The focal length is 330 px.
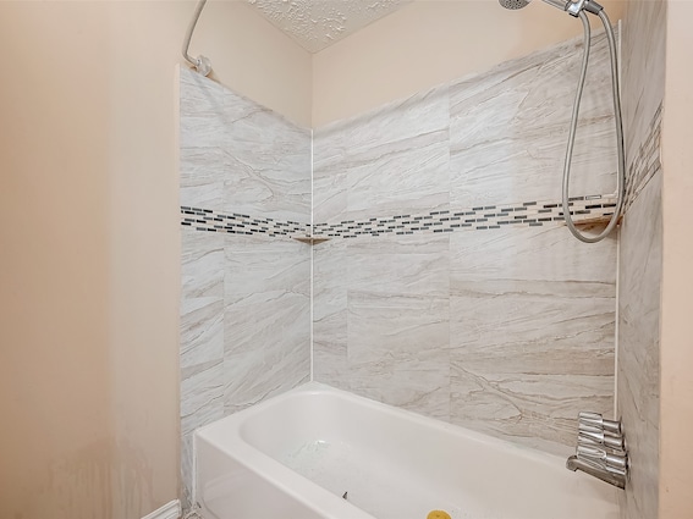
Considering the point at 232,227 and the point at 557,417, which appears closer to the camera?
the point at 557,417

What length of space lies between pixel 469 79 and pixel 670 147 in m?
1.08

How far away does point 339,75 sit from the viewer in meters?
1.78

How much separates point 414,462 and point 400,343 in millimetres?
504

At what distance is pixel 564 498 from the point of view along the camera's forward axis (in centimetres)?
108

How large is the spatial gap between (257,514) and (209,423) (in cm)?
45

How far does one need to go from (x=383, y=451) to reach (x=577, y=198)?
1340 millimetres

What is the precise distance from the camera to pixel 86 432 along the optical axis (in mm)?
1060

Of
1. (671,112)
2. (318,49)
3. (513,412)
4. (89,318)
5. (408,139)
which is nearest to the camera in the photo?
(671,112)

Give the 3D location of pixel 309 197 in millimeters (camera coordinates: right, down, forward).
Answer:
(-207, -357, 1861)

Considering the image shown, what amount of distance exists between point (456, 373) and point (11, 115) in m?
1.73

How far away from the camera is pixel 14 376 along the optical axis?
93cm

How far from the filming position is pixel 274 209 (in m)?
1.66

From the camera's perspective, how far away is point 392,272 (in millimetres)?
1572

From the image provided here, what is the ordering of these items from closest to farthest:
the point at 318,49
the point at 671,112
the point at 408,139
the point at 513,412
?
the point at 671,112 → the point at 513,412 → the point at 408,139 → the point at 318,49

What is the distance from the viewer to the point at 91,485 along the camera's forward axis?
1071mm

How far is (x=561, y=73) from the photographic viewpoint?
45.7 inches

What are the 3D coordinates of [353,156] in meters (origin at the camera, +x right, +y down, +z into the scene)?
(0.04, -0.54, 1.70)

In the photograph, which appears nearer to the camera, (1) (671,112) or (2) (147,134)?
(1) (671,112)

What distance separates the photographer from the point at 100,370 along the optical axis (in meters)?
1.09

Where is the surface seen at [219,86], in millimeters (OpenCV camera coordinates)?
(-546, -750, 1413)

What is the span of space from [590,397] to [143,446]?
5.28ft

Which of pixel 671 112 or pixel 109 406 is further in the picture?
pixel 109 406
